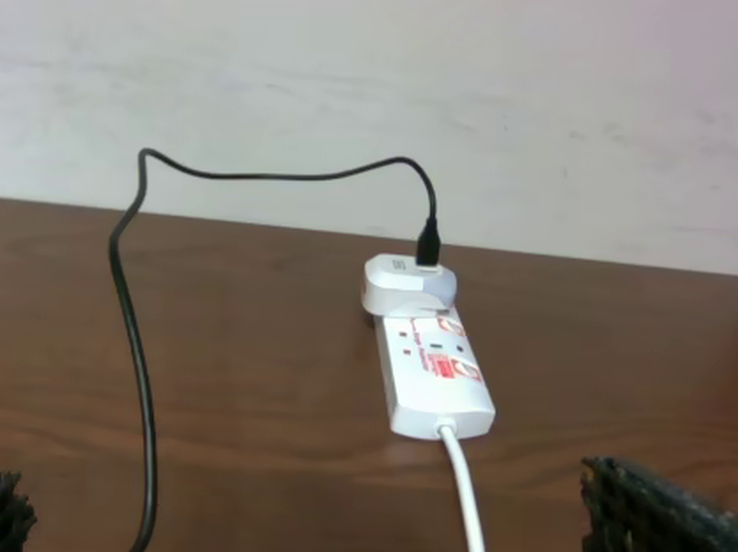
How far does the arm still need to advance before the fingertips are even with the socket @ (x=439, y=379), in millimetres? 244 mm.
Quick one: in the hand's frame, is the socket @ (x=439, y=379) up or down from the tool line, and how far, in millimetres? Down 120 mm.
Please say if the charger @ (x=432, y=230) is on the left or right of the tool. Right.
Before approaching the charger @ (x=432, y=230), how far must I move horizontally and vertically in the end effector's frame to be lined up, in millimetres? Right 104 mm; down 52 mm.
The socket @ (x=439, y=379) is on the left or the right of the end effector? Right.
